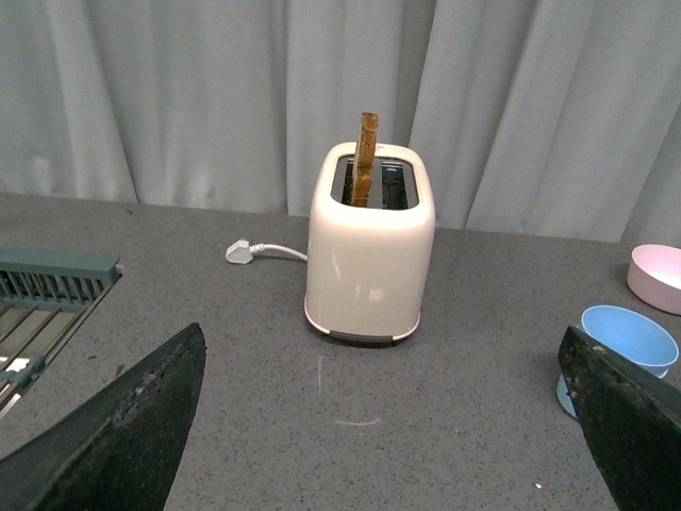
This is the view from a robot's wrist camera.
closer: pixel x=433, y=484 or pixel x=407, y=325 = pixel x=433, y=484
closer: pixel x=426, y=428 or pixel x=610, y=116 = pixel x=426, y=428
closer: pixel x=470, y=359 or pixel x=296, y=68 = pixel x=470, y=359
sensor-to-pixel x=322, y=86 distance (mm) = 619
line length pixel x=610, y=116 to pixel x=322, y=86 (mm) = 416
dist pixel x=470, y=359 to pixel x=426, y=428 (mm) = 112
